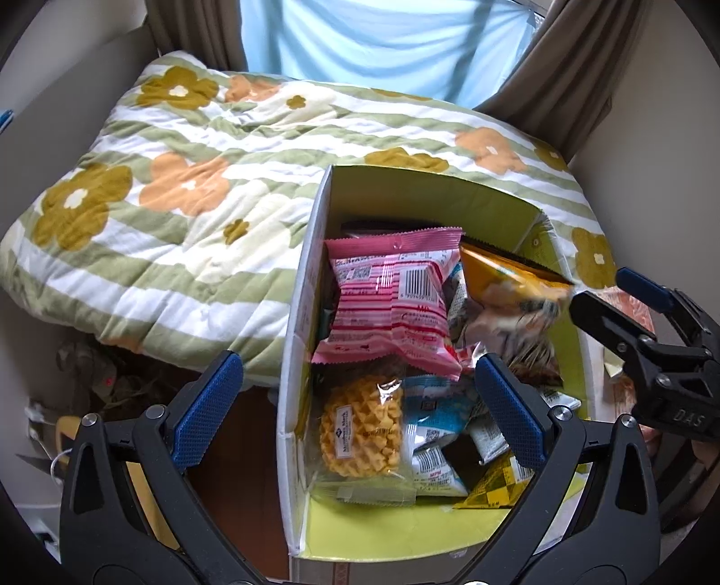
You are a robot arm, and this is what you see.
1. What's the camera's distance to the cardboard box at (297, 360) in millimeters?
About 166mm.
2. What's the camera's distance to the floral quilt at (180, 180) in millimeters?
About 563mm.
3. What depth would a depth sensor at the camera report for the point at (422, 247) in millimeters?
About 210mm.
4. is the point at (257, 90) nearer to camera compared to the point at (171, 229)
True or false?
False.
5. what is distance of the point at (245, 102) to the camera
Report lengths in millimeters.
About 746mm.
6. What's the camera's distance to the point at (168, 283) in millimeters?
About 444mm.
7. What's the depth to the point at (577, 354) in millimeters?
About 190mm.
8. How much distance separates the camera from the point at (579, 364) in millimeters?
About 184mm.
